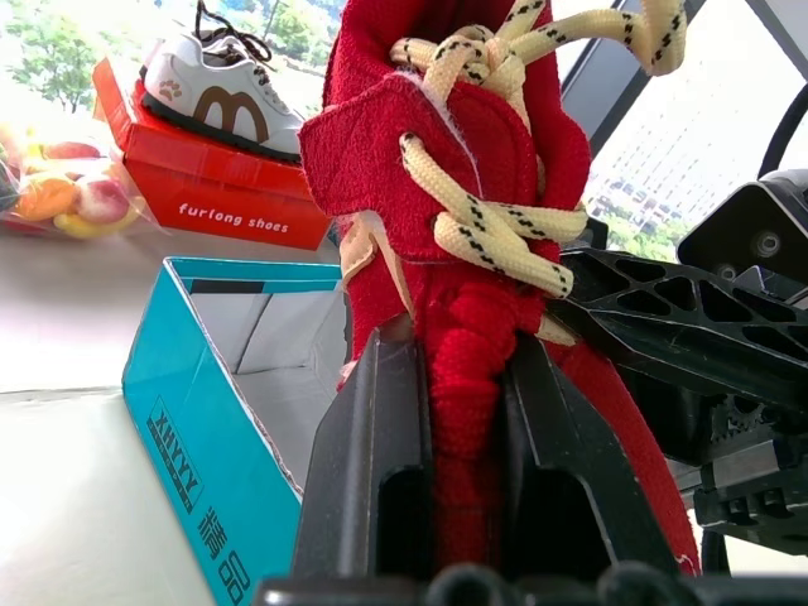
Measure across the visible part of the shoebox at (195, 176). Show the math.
Real span ≈ 22.0 cm
Opposite edges: (111, 129), (318, 244)
Span in the image = √((318 − 111)² + (244 − 129)²) = 237 px
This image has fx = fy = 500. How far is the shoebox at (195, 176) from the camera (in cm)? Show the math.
Distance from the camera = focal length × real span / span in the image = 500 × 22.0 / 237 = 46.4 cm
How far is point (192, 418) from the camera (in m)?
0.247
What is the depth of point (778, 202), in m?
0.134
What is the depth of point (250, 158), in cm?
44.7
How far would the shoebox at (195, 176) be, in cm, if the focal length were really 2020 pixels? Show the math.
Distance from the camera = focal length × real span / span in the image = 2020 × 22.0 / 237 = 187.5 cm
